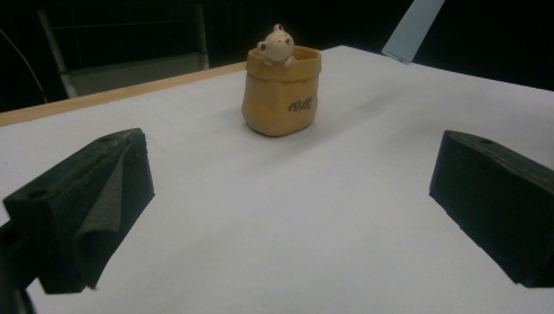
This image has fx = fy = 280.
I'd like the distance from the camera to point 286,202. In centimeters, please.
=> 21.8 cm
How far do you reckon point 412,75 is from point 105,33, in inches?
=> 59.4 in
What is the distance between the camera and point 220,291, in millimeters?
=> 155 mm
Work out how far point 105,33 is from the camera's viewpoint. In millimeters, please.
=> 1412 mm
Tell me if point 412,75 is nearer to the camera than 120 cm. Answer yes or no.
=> yes
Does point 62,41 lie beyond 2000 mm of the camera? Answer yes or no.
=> no
